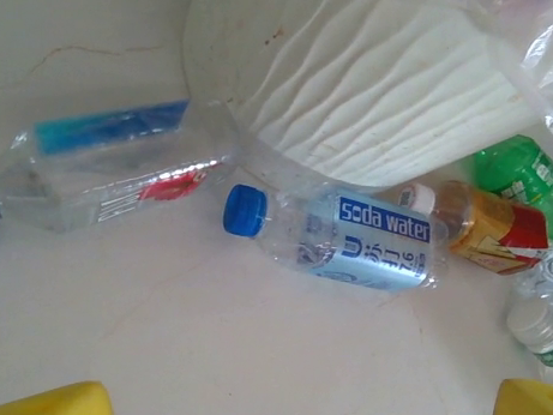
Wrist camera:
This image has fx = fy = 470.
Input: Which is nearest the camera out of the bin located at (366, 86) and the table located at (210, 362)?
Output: The bin.
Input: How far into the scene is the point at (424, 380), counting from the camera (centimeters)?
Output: 35.7 cm.
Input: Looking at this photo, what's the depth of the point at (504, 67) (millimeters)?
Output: 163 mm.
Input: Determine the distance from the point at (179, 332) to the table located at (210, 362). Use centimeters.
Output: 2.7 cm.
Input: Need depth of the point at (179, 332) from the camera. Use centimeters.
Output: 29.0 cm.
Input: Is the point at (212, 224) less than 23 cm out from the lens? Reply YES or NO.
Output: NO.
